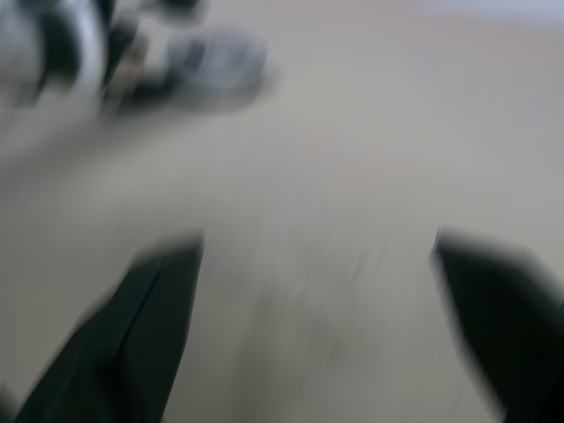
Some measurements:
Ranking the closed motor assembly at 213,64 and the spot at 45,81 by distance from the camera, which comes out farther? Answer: Comparing the spot at 45,81 and the closed motor assembly at 213,64, the more distant object is the closed motor assembly at 213,64.
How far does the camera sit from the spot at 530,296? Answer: The distance from the camera to the spot at 530,296 comes out to 6.6 centimetres.
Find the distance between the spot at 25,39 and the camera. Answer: From the viewpoint of this photo, the spot at 25,39 is 19.4 centimetres away.
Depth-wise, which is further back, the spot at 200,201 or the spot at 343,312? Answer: Of the spot at 200,201 and the spot at 343,312, the more distant from the viewpoint is the spot at 200,201.
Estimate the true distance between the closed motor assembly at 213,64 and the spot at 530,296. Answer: The straight-line distance between the closed motor assembly at 213,64 and the spot at 530,296 is 28.2 centimetres.
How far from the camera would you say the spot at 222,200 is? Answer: The spot at 222,200 appears at a camera distance of 21.6 centimetres.
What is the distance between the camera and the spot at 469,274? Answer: Relative to the camera, the spot at 469,274 sits at a depth of 8.4 centimetres.
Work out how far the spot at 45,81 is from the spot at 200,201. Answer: The direct distance between the spot at 45,81 and the spot at 200,201 works out to 12.4 centimetres.
